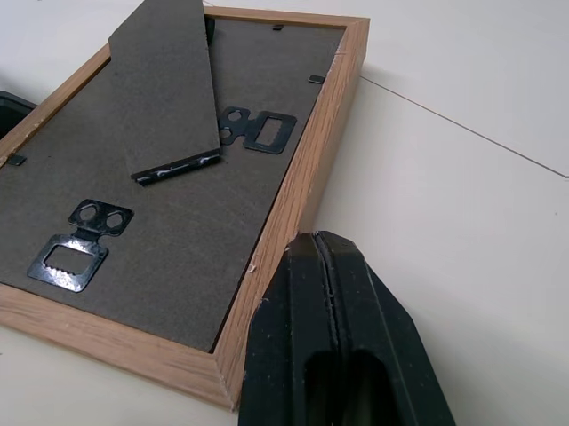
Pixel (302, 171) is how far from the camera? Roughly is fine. Seen from the camera, pixel (302, 171) lies at a depth of 4 in.
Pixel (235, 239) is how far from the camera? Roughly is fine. Seen from the camera, pixel (235, 239) lies at a depth of 4 in.
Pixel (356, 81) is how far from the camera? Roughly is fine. Seen from the camera, pixel (356, 81) lies at a depth of 6 in.
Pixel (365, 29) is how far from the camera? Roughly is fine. Seen from the camera, pixel (365, 29) lies at a depth of 6 in.
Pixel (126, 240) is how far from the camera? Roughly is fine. Seen from the camera, pixel (126, 240) lies at a depth of 4 in.
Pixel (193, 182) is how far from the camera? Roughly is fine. Seen from the camera, pixel (193, 182) lies at a depth of 5 in.
